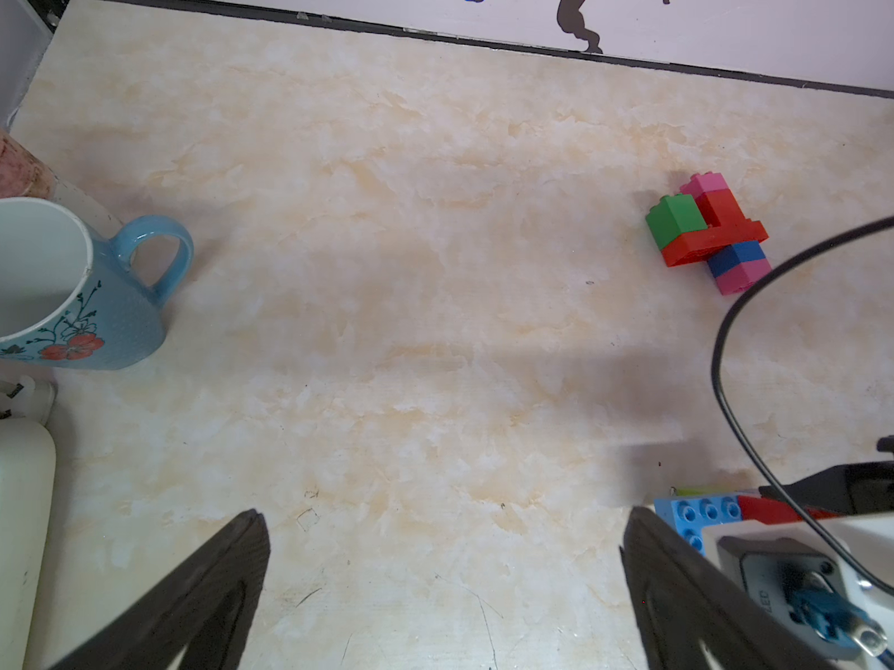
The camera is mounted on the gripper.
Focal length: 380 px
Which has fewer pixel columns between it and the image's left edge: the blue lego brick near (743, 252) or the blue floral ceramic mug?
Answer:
the blue floral ceramic mug
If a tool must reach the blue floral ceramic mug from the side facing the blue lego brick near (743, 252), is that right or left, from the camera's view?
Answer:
right
